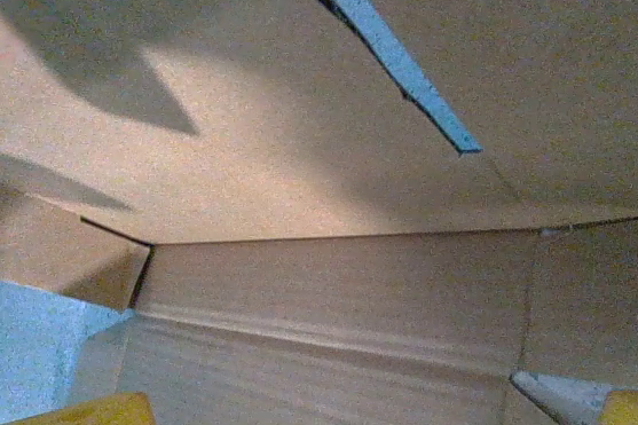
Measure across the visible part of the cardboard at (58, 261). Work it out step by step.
Real size ~ 4.8 cm
Endpoints: (49, 290), (75, 216)
Apparent size = sqrt((75 - 49)**2 + (290 - 216)**2) = 78 px
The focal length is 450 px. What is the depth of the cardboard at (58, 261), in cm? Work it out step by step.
Distance = focal length * real size / apparent size = 450 * 4.8 / 78 = 27.7 cm
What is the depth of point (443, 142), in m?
0.113
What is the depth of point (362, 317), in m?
0.187
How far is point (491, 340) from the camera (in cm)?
15.1
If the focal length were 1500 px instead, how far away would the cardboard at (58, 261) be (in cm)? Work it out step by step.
Distance = focal length * real size / apparent size = 1500 * 4.8 / 78 = 92.3 cm
